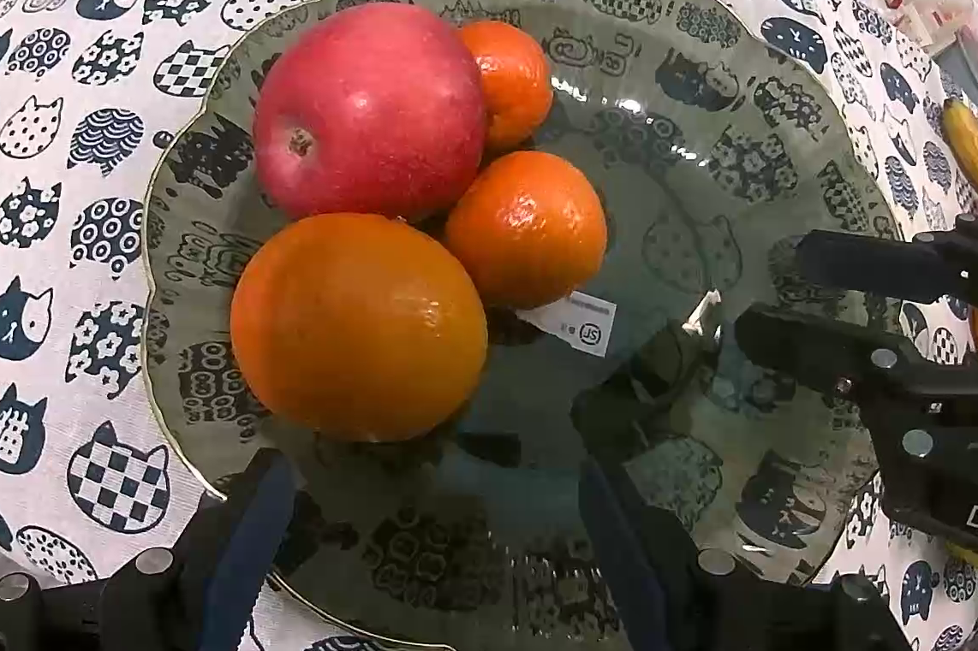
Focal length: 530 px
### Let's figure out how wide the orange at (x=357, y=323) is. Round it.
About 0.06 meters

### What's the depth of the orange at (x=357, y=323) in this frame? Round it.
About 0.11 meters

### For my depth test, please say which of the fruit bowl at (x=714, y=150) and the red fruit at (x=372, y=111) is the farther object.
The fruit bowl

